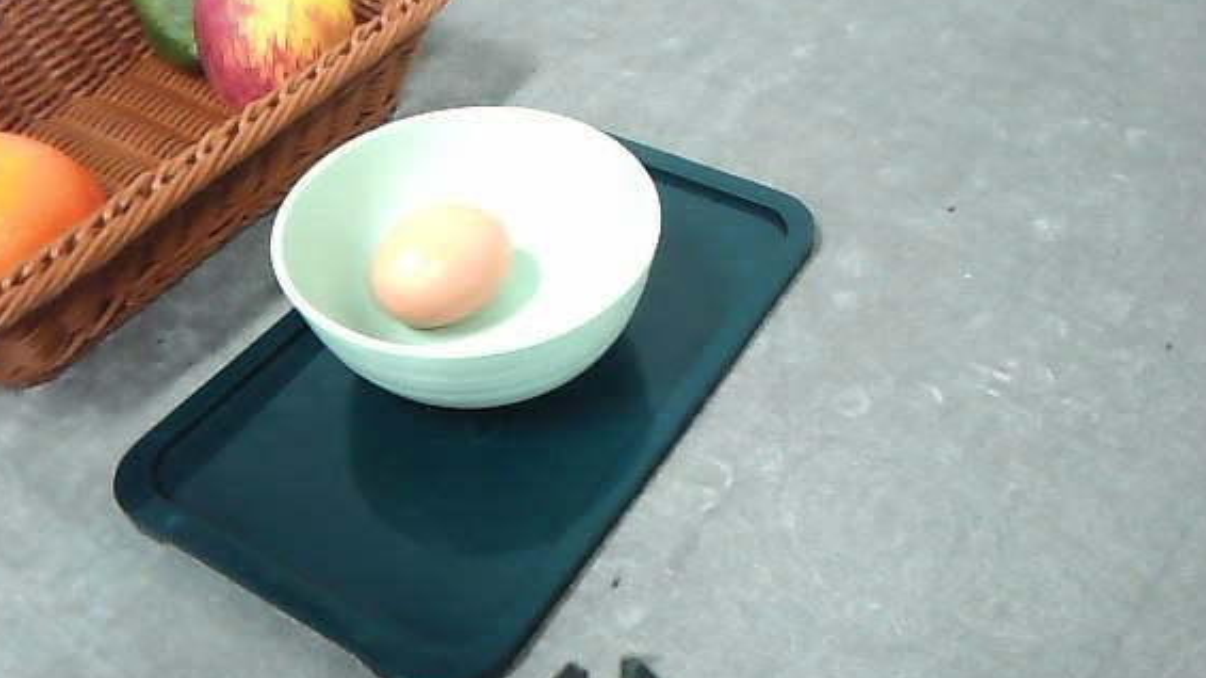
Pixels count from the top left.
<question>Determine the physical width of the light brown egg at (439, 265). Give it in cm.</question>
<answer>5.6 cm wide.</answer>
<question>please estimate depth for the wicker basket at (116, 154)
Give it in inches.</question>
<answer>18.1 in from the camera.</answer>
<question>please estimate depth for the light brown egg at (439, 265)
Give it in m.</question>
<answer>Estimated at 0.355 m.</answer>
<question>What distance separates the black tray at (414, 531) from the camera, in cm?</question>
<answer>About 32.8 cm.</answer>
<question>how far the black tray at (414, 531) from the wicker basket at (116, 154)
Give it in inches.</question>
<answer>It comes to 10.7 in.</answer>
